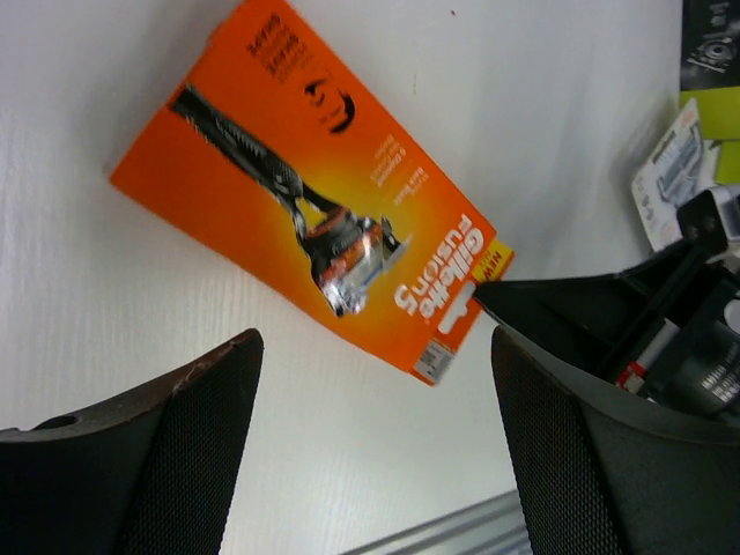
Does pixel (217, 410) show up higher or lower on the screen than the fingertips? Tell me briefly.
In the shot, pixel (217, 410) appears lower than the fingertips.
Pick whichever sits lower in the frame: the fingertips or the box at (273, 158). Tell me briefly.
The fingertips are lower in the frame.
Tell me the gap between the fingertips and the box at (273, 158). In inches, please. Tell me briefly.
About 3.6 in from the box at (273, 158).
